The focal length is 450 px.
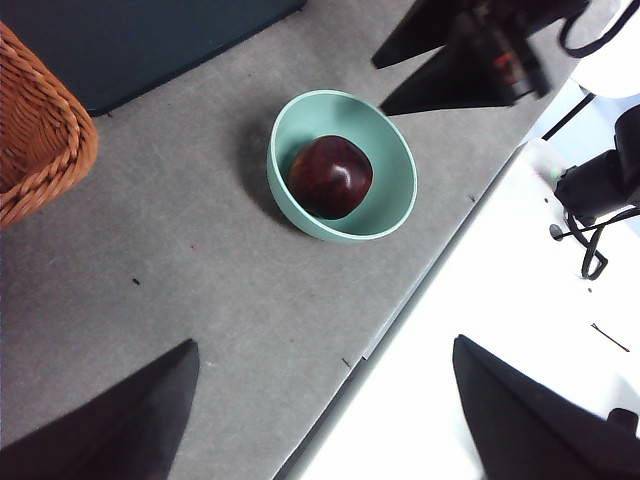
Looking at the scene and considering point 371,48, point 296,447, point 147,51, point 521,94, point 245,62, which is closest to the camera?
point 521,94

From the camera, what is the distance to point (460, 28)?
0.876 ft

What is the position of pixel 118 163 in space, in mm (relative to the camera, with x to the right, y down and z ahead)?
(-144, -53, 315)

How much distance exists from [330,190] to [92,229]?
6.28 inches

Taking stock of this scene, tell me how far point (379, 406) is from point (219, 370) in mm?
124

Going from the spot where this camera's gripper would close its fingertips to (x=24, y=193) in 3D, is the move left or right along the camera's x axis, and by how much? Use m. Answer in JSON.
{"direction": "left", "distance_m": 0.151}

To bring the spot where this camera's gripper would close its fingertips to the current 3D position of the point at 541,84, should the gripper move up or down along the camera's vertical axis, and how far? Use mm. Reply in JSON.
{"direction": "up", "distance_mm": 119}

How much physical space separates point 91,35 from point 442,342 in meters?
0.362

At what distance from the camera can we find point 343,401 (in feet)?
1.086

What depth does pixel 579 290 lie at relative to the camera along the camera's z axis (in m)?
0.480

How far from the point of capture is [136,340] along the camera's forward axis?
28.4 centimetres

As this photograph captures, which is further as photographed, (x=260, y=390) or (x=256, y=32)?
(x=256, y=32)

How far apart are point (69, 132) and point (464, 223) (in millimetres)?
345

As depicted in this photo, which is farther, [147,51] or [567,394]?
[567,394]

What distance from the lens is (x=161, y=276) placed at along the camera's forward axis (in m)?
0.302

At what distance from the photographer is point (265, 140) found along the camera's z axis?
0.373 metres

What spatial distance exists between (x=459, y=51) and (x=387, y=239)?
0.167 metres

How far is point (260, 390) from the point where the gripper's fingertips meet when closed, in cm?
20.2

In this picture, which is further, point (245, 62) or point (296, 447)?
point (245, 62)

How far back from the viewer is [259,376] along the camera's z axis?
30.9 cm

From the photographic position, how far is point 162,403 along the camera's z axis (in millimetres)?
99

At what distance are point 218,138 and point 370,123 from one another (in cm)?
12.2

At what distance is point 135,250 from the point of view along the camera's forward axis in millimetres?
301

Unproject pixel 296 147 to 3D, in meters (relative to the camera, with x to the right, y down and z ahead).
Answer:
(-0.025, -0.076, 0.371)

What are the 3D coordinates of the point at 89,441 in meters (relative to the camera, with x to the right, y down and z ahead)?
(-0.040, 0.034, 0.076)

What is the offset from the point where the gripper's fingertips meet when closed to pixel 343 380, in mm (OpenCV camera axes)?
(11, 73, 211)

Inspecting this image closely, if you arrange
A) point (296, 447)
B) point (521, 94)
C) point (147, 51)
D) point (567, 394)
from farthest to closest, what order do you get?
point (567, 394) → point (147, 51) → point (296, 447) → point (521, 94)
